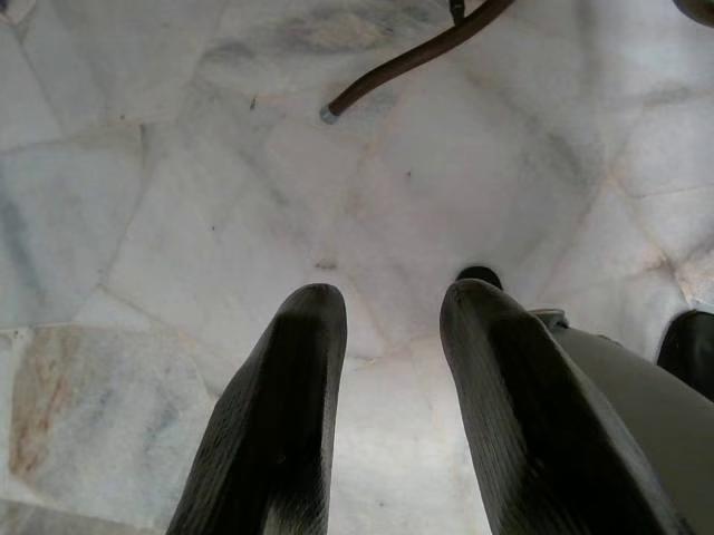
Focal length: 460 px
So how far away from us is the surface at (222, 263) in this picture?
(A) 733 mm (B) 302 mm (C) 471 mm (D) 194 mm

A

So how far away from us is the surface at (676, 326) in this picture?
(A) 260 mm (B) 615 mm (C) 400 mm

B

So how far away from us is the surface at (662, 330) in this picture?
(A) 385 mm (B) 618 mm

B

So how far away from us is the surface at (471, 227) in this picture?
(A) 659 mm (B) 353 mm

A

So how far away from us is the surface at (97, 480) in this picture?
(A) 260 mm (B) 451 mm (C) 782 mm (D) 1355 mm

C

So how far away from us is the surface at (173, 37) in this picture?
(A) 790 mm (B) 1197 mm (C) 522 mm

A

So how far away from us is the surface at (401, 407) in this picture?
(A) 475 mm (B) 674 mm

B

